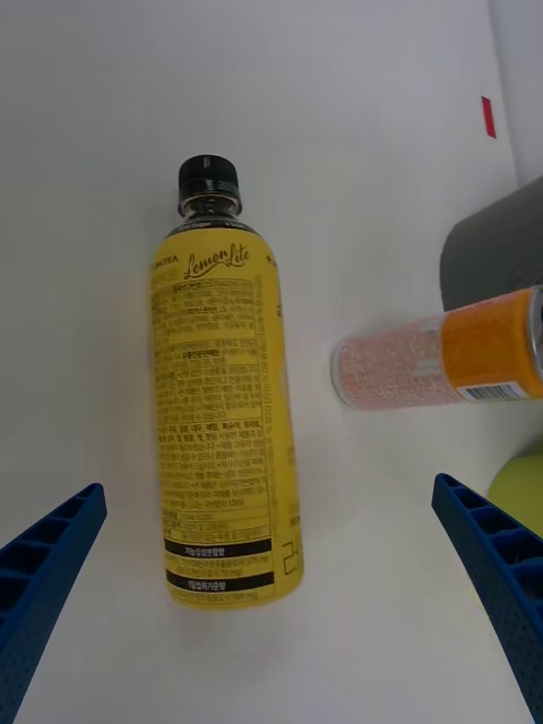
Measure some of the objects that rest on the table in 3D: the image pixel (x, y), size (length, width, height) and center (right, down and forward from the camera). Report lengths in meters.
1. yellow bottle: [227, 468], [0.201, 0.052, 0.065], [-0.032, 0.003, 0.215] m

